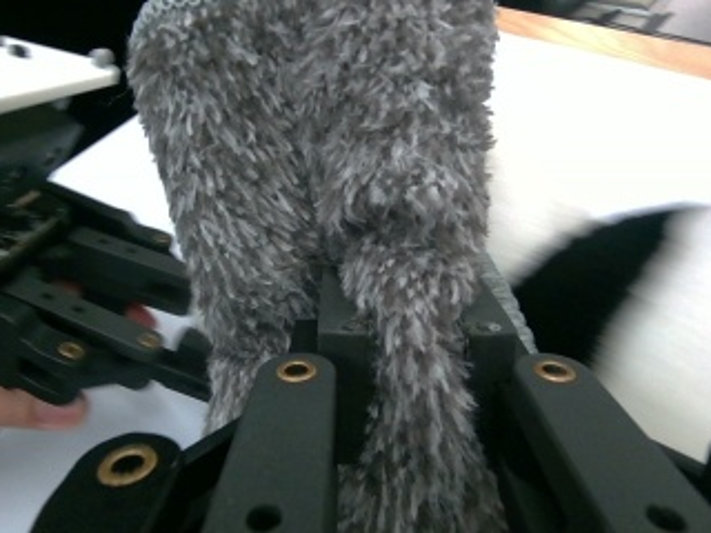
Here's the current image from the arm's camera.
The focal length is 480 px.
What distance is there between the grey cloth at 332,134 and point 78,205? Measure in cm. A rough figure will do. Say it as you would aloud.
Fifteen centimetres.
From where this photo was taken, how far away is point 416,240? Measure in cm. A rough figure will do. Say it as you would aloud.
Eight centimetres.
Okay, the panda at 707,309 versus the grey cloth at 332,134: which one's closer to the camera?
The grey cloth.
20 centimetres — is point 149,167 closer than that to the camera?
No.
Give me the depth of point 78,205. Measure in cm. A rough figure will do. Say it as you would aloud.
Nineteen centimetres.
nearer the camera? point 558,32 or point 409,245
Point 409,245.
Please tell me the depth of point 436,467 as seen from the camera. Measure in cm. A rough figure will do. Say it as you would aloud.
Seven centimetres.
